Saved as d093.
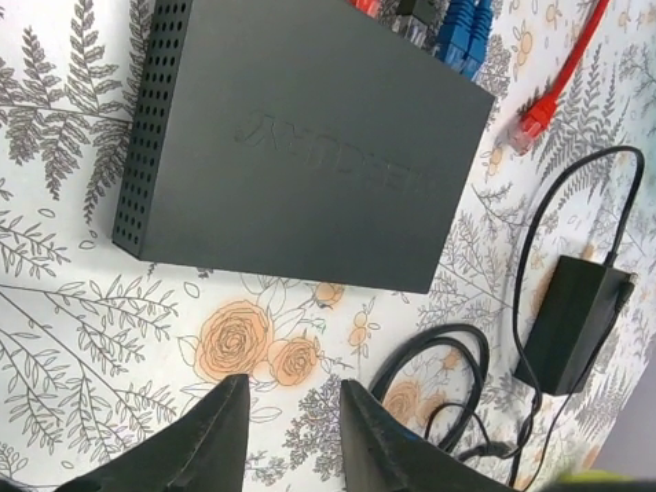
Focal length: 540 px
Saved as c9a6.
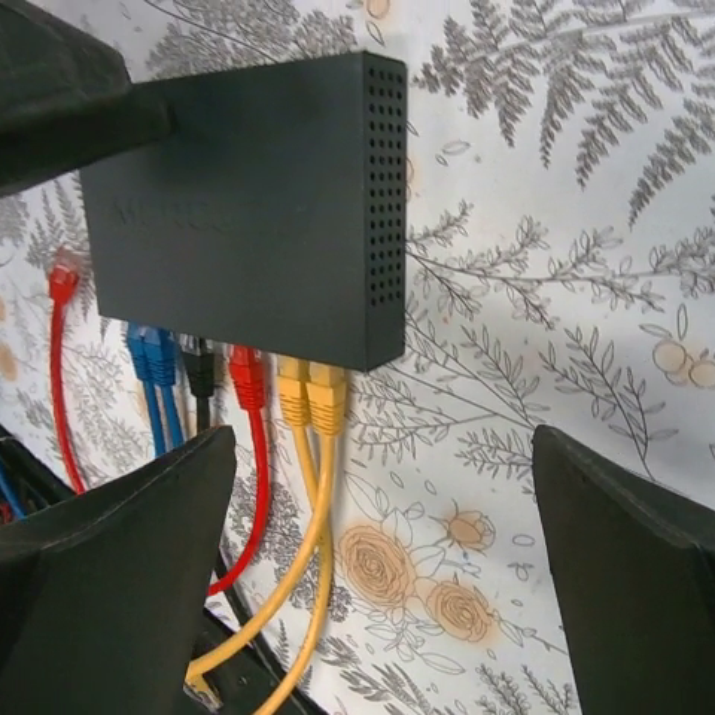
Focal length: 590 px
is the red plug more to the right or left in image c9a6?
Left
